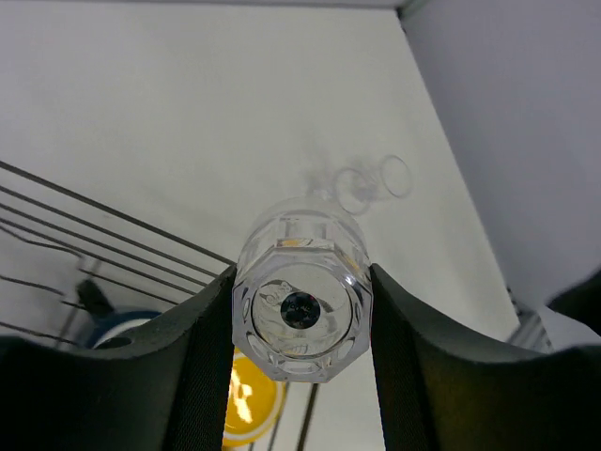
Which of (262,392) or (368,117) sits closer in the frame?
(262,392)

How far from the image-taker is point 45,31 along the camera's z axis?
0.38 m

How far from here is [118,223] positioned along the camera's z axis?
1.241 ft

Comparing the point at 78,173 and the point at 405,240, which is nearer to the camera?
the point at 78,173

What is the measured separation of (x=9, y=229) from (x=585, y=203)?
857 millimetres

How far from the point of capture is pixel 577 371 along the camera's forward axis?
0.117 ft

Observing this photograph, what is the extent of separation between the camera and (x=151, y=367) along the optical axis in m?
0.06

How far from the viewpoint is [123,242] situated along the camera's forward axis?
1.234 ft

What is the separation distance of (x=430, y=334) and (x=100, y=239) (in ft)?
1.21

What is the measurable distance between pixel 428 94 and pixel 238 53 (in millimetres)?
421

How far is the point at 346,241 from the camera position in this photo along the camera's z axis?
0.444ft

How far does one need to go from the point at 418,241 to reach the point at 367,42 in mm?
372

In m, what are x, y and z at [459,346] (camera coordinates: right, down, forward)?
(0.029, 0.023, 0.069)

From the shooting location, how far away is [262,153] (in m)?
0.49

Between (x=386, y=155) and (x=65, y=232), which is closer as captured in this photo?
(x=65, y=232)

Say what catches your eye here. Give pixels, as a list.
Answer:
- clear glass tumbler (302, 302)

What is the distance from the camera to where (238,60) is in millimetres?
501

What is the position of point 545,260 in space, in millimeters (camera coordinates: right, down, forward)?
(498, 70, 759)
